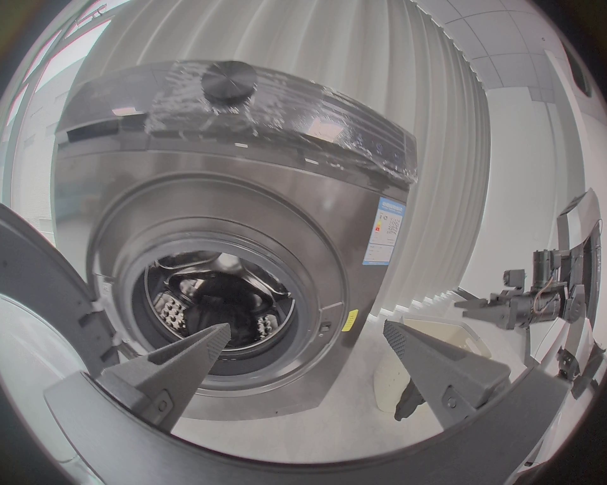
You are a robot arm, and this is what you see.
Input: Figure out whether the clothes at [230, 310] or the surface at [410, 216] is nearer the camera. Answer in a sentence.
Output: Comparing the surface at [410, 216] and the clothes at [230, 310], the smaller distance from the camera belongs to the clothes at [230, 310].
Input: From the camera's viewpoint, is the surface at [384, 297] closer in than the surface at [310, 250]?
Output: no
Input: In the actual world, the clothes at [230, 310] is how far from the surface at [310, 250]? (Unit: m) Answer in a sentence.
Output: The real-world distance between the clothes at [230, 310] and the surface at [310, 250] is approximately 0.391 meters.
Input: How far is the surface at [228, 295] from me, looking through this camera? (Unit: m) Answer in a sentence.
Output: The surface at [228, 295] appears at a camera distance of 0.527 meters.
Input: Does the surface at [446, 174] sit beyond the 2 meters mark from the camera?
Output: no
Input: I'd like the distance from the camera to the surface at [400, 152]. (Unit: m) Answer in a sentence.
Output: The surface at [400, 152] lies at roughly 0.210 meters from the camera.
